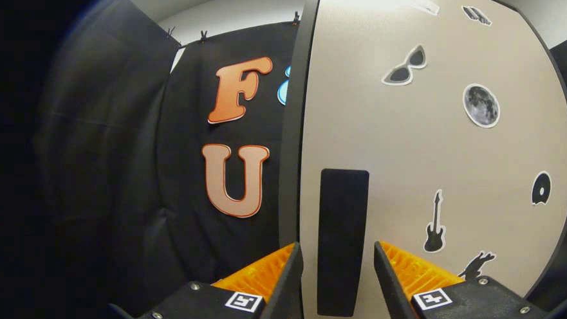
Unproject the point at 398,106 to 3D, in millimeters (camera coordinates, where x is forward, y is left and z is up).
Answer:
(141, -86, 48)

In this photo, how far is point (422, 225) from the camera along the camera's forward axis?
0.425ft

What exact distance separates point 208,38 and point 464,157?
1.27 metres

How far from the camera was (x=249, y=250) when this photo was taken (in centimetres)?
75.8

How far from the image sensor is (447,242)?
12.1cm

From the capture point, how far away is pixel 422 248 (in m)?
0.13

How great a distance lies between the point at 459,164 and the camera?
0.12 meters

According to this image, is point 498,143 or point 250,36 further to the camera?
point 250,36

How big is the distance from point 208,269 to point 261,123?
2.632ft

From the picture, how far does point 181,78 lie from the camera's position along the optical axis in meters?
0.94

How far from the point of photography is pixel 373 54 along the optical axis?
149 millimetres

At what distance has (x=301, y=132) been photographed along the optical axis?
164 millimetres

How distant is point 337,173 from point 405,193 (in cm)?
5.5

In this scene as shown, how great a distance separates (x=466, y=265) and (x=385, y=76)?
21.2 centimetres

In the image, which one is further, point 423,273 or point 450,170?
point 450,170

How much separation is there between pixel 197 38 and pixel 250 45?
1.526ft

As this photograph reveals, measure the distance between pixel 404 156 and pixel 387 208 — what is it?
47 millimetres

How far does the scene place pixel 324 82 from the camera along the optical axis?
0.527ft

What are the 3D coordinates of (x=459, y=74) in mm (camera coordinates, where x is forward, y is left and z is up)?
(123, -149, 89)

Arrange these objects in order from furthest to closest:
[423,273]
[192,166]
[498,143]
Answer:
[192,166]
[498,143]
[423,273]

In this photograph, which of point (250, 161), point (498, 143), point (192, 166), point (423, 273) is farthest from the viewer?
point (192, 166)

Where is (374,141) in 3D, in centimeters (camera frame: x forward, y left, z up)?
(14.5, -6.7, 1.6)

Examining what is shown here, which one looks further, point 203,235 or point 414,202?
point 203,235
